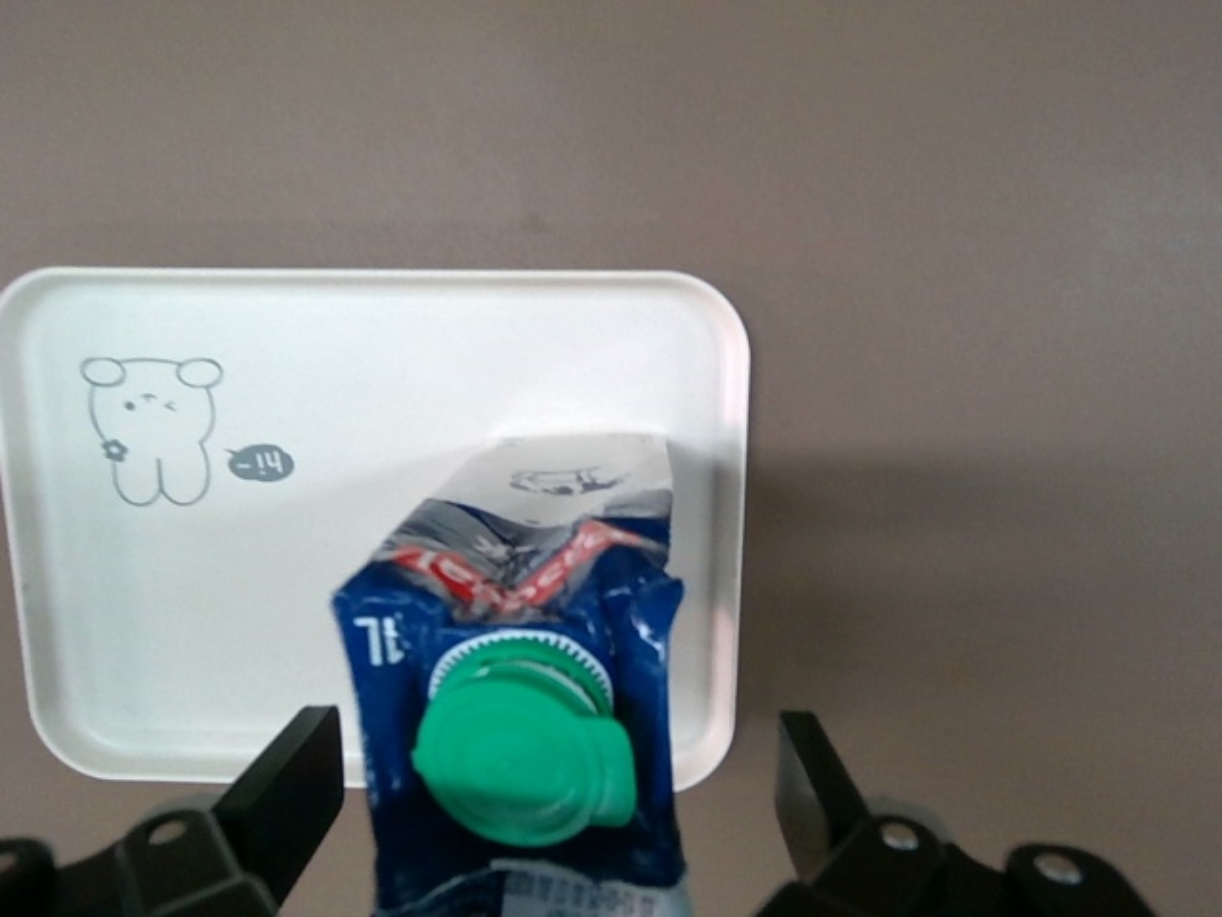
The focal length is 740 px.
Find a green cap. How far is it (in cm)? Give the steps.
Location: (524, 753)
Edge pixels: (490, 634), (545, 844)
Span in the image = √((545 − 490)² + (844 − 634)²) = 217 px
True span ≈ 3.4 cm
Depth = focal length × true span / span in the image = 740 × 3.4 / 217 = 11.6 cm
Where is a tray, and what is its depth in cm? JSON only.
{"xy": [184, 545], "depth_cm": 31.6}
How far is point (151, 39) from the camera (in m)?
0.29
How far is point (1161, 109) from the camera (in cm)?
28.3
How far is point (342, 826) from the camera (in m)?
0.34
